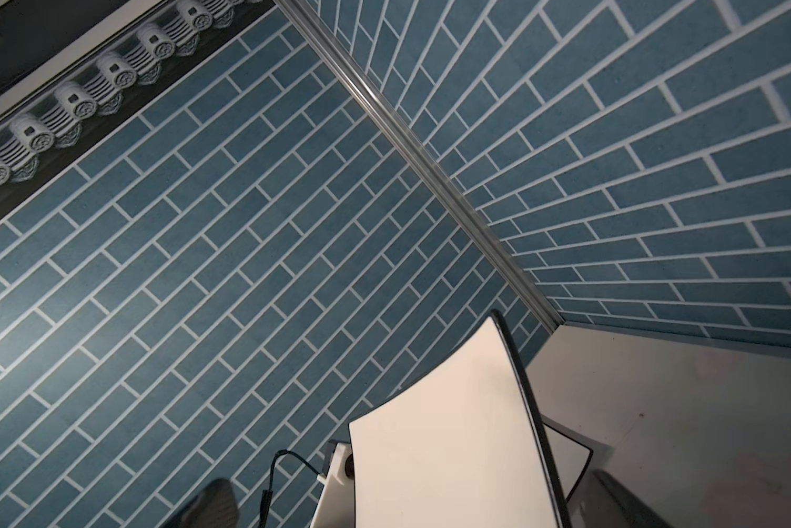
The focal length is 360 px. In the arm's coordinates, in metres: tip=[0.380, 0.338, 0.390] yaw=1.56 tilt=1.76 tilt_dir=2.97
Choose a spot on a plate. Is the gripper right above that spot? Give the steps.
Plate: pixel (454, 478)
Spot straight below the gripper: below the picture
Offset right in the picture ~ -0.017 m
Offset up in the picture ~ 0.074 m
Picture right, in the arm's axes = (cos(yaw), sin(yaw)) = (cos(1.56), sin(1.56)) = (0.011, 1.000)
Picture up, in the arm's axes = (-sin(yaw), cos(yaw)) = (-1.000, 0.011)
Move = offset right * picture right + offset up * picture up = -0.017 * (0.011, 1.000) + 0.074 * (-1.000, 0.011) = (-0.074, -0.016) m
Goal = tip + move = (0.380, 0.338) + (-0.074, -0.016) = (0.306, 0.322) m
Distance to move = sqrt((-0.074)**2 + (-0.016)**2) = 0.076 m
Lined up (within 0.02 m)? 0.076 >= 0.02, so no
